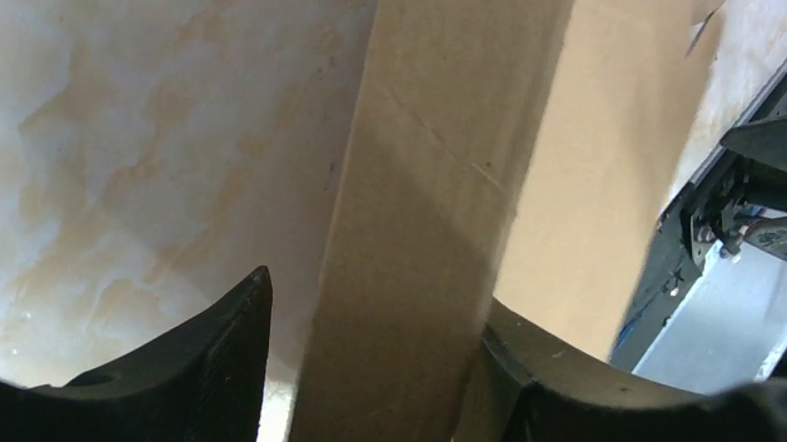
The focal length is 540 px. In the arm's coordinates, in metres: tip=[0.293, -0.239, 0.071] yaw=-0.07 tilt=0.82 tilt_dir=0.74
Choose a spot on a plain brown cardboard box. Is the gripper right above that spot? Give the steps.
Plain brown cardboard box: at (531, 84)
Where the gripper would land: (262, 220)
Gap right in the image: about -0.007 m, after correcting for the viewing angle (in raw pixels, the point is right of the landing spot)
Gap up in the image: about 0.057 m
Image right, in the arm's axes = (cos(yaw), sin(yaw)) = (cos(-0.07), sin(-0.07)) = (0.998, -0.070)
Image up, in the arm's axes = (-sin(yaw), cos(yaw)) = (0.070, 0.998)
Move = gap right * image right + gap up * image up = -0.007 * (0.998, -0.070) + 0.057 * (0.070, 0.998) = (-0.003, 0.057) m
New position = tip + move = (0.293, -0.239) + (-0.003, 0.057) = (0.290, -0.182) m
Distance to move = sqrt((-0.003)^2 + 0.057^2) = 0.057 m
Lined up (within 0.02 m)? 0.057 >= 0.02, so no
